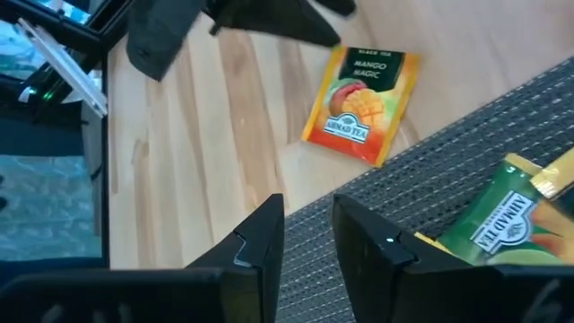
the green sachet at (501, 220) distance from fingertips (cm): 10.4
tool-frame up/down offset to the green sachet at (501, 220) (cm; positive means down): 2.3
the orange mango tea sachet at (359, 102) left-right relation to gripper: right
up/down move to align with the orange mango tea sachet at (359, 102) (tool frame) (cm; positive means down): -2.2
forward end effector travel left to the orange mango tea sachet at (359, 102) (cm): 10.6
